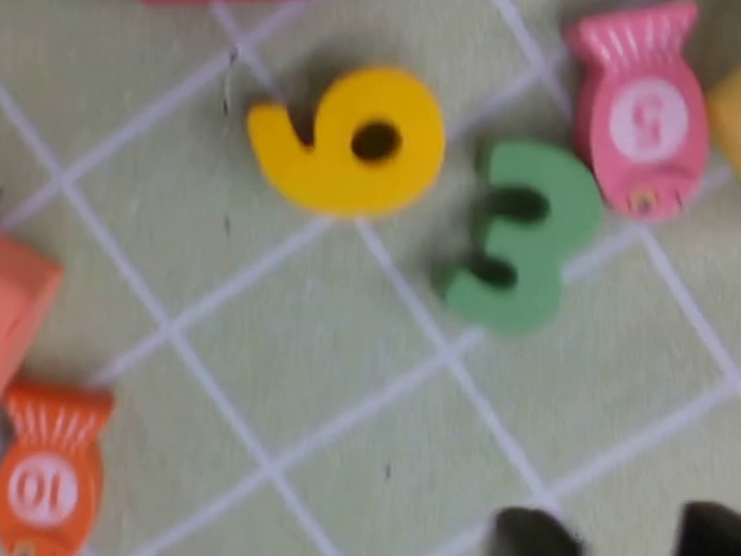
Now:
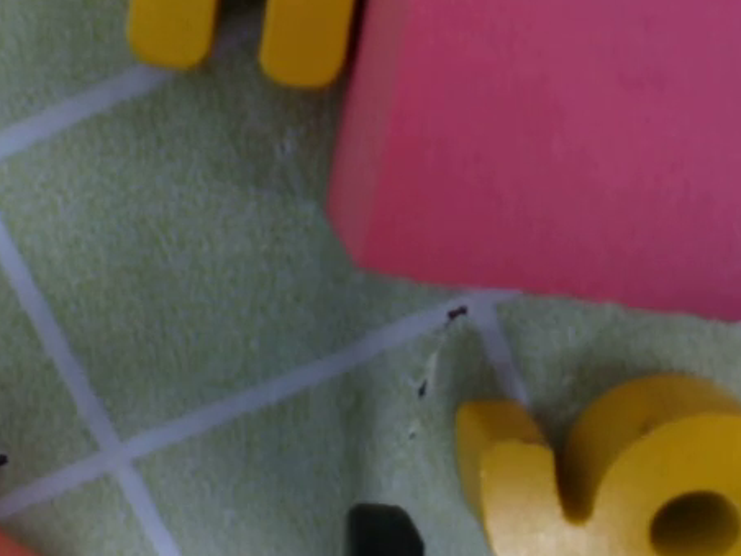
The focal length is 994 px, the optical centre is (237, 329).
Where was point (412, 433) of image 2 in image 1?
[225, 135]
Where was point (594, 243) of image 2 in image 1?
out of view
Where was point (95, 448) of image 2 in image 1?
[50, 177]
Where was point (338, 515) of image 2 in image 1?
[194, 192]
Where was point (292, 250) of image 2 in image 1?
[136, 35]
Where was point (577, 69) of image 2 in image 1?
out of view
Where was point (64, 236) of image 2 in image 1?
[10, 51]
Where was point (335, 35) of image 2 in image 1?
out of view
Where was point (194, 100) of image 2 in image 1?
out of view
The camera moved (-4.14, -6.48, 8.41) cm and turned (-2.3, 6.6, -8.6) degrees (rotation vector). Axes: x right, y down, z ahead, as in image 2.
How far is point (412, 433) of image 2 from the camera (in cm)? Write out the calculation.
Match in image 1: (225, 135)
Lens distortion: small
With the camera's turn undone = (225, 135) rotated by (2.3, -6.6, 8.6) degrees = (142, 84)
Disparity in y = 84 - 433 = -349 px
Pixels from centre = 84 - 329 = -245 px
Depth = (focal length · move down - pixels from centre · move ahead) / disparity = (994 · (-6.48) - (-245) · 8.41) / (-349) = (-6441.12 - (-2060.45)) / (-349) = -4380.67 / (-349) = 12.6 cm
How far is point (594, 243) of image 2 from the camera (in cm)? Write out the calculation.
Match in image 1: out of view, so can't triangulate
Depth ≈ 8.5 cm
